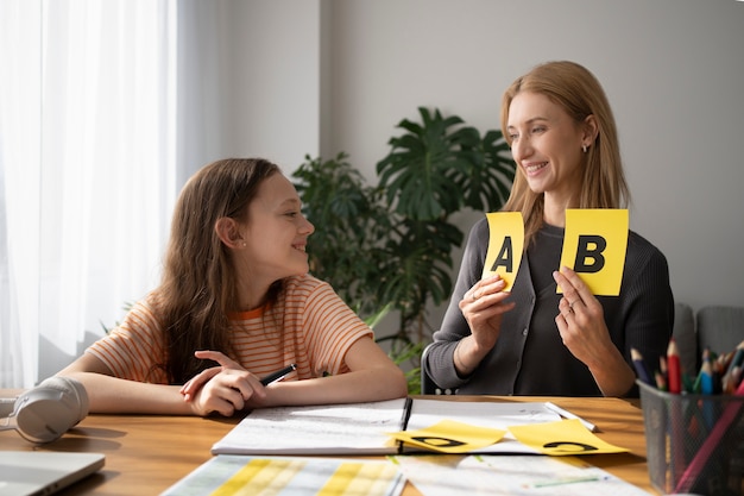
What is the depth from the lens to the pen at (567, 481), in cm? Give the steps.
Edges: (534, 485), (599, 477)
Physical span across the line of sight ≈ 8.0 cm
Span in pixels = √((599 − 534)² + (485 − 477)²) = 65 px
Focal length ≈ 790 px
Depth = focal length × physical span ÷ span in pixels = 790 × 8.0 ÷ 65 = 97.2 cm
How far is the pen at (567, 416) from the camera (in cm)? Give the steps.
Edges: (544, 403), (597, 430)
Physical span across the line of sight ≈ 10.0 cm
Span in pixels = √((597 − 544)² + (430 − 403)²) = 59 px
Depth = focal length × physical span ÷ span in pixels = 790 × 10.0 ÷ 59 = 133.9 cm
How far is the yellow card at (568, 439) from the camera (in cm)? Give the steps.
Edges: (508, 427), (628, 451)
Physical span across the line of sight ≈ 17.5 cm
Span in pixels = √((628 − 508)² + (451 − 427)²) = 122 px
Depth = focal length × physical span ÷ span in pixels = 790 × 17.5 ÷ 122 = 113.3 cm
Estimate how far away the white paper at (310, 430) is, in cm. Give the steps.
Edges: (224, 436), (403, 429)
Physical span across the line of sight ≈ 27.3 cm
Span in pixels = √((403 − 224)² + (436 − 429)²) = 179 px
Depth = focal length × physical span ÷ span in pixels = 790 × 27.3 ÷ 179 = 120.5 cm
